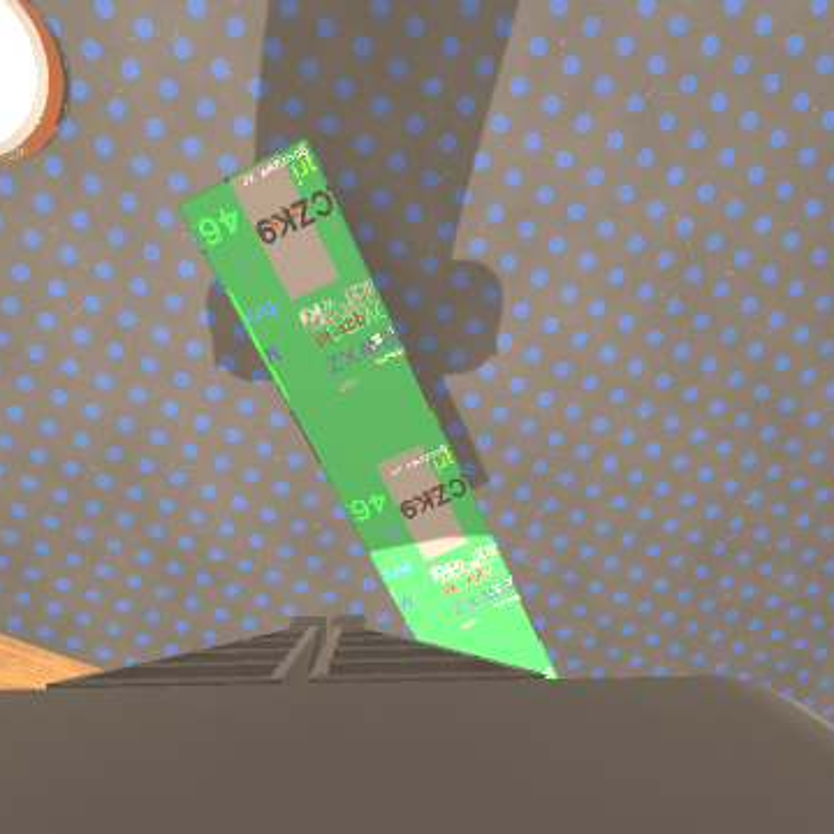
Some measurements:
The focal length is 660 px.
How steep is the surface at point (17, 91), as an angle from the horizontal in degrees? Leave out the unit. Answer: 0
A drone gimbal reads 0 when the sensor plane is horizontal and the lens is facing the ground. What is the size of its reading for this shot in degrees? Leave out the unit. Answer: 20
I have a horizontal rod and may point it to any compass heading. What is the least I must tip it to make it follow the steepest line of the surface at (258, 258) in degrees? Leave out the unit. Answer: 0
